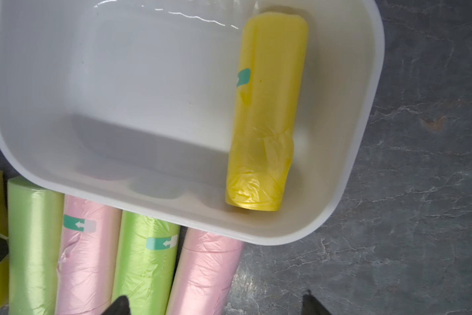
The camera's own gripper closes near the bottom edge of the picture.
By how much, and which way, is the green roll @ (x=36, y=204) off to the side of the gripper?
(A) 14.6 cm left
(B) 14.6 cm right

A

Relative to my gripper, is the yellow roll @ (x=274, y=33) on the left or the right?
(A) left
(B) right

B

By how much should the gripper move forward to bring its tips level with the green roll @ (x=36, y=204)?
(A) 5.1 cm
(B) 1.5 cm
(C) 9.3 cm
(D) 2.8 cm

C

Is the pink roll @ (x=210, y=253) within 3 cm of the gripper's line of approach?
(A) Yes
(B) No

B

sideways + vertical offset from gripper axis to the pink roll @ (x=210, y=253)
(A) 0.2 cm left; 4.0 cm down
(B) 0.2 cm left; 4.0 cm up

A

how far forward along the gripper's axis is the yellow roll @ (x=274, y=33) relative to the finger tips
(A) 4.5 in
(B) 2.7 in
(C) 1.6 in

A

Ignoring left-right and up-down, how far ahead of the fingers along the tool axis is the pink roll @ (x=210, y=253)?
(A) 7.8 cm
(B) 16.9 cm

A

